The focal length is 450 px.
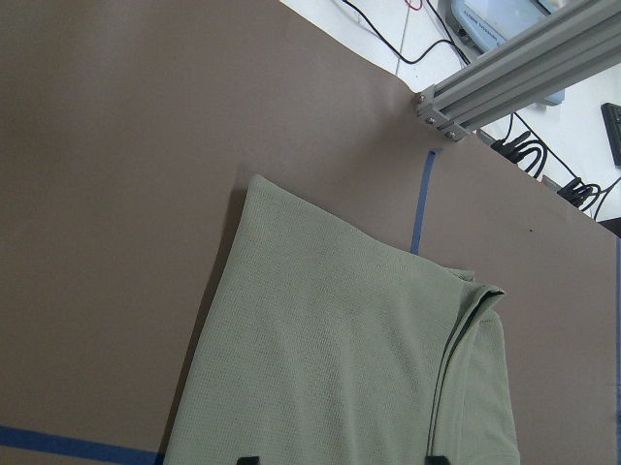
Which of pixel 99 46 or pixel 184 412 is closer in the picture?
pixel 184 412

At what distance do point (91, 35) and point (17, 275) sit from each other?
181 millimetres

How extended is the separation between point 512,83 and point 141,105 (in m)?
0.33

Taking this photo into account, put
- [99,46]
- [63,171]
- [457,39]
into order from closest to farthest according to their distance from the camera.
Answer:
[63,171] < [99,46] < [457,39]

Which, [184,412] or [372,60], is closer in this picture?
[184,412]

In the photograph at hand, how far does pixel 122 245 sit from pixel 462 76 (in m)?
0.36

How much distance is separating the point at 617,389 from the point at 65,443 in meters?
0.67

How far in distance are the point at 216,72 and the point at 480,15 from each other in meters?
0.58

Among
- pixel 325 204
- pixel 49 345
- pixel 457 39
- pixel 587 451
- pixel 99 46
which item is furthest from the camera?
pixel 457 39

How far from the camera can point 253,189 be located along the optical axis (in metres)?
0.37

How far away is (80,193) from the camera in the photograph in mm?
304

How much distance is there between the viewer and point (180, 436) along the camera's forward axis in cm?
30.6

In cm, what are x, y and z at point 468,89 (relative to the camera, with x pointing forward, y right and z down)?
(44.3, 15.4, -14.3)

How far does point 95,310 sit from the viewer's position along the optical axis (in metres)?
0.29

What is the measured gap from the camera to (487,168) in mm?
553

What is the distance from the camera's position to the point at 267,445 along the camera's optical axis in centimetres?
33.7

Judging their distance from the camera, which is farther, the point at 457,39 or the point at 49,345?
the point at 457,39

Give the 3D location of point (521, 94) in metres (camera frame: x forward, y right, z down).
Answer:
(0.433, 0.202, -0.135)

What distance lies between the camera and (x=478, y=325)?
48.6cm

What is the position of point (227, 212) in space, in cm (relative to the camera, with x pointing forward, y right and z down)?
(35.9, -6.6, -1.8)

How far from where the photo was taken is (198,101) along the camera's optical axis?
0.36 m

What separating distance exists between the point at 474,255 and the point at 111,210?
0.38m

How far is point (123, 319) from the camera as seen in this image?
303 mm
